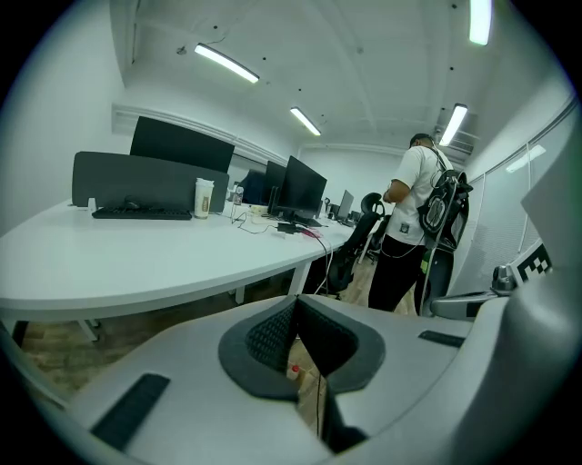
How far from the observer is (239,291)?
1.04 meters

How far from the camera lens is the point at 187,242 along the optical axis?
1.169 ft

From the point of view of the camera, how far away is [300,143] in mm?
4470

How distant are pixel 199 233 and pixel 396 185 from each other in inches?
41.22

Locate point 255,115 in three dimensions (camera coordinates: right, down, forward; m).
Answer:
(-0.967, -3.046, 2.933)

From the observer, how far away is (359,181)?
11.615 feet

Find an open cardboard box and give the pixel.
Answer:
(311, 390)

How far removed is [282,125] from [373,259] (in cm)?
467.0

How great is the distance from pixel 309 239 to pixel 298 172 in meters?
0.51

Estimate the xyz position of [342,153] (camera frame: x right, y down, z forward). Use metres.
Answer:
(1.546, -2.427, 3.800)

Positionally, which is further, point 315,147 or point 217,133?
point 315,147

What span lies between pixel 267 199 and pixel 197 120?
2767 mm

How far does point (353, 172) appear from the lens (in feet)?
11.91

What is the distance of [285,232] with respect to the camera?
64.6cm

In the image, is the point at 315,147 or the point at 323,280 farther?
the point at 315,147

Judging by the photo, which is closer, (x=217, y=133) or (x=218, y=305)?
(x=218, y=305)

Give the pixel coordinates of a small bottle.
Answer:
[296,371]

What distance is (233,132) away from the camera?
108.12 inches

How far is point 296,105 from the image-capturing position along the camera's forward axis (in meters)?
2.80
